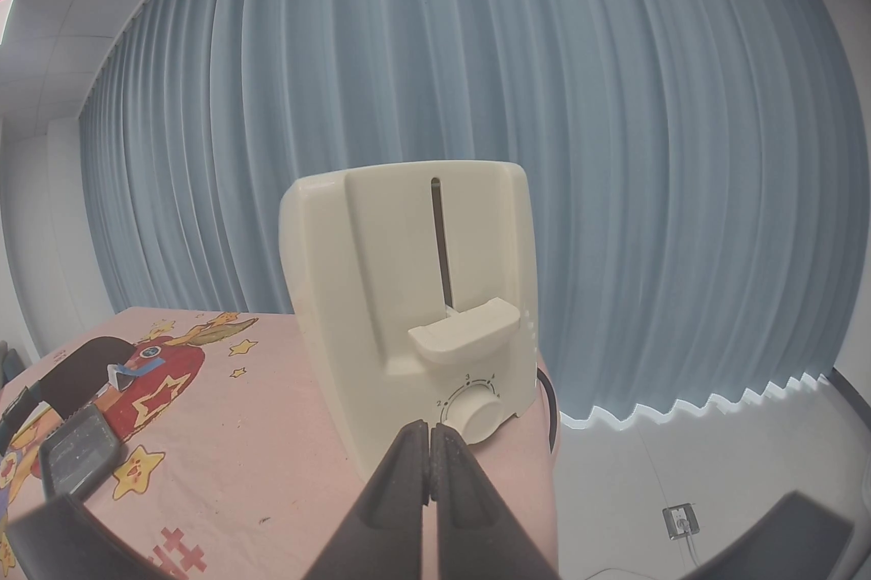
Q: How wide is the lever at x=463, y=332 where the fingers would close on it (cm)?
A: My estimate is 2.2 centimeters.
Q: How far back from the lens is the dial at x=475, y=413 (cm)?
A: Close to 12.0 centimeters.
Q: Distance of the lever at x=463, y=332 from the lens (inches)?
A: Roughly 4.2 inches.
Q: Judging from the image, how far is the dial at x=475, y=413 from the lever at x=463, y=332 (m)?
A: Approximately 0.045 meters.
